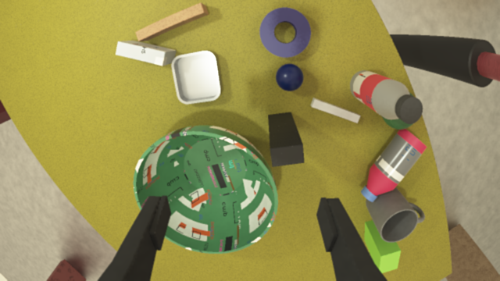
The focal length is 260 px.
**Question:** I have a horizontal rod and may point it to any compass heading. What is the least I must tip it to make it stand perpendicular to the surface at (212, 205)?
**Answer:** 39 deg

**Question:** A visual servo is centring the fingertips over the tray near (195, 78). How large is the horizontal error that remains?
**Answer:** 9 cm

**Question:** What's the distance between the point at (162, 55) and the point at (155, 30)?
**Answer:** 4 cm

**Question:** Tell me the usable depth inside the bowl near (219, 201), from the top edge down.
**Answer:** 10 cm

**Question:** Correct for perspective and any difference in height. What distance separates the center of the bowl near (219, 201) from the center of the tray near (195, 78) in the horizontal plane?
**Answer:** 16 cm

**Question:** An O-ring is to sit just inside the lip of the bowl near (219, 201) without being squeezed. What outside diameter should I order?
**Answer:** 20 cm

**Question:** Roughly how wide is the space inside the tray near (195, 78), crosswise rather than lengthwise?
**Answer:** 6 cm

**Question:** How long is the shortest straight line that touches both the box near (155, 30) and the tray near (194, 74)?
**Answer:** 4 cm

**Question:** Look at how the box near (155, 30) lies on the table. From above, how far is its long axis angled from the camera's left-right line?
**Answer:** 18 deg

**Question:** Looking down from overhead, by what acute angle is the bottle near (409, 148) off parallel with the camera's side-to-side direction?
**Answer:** 59 deg

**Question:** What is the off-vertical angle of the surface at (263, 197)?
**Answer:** 24 deg

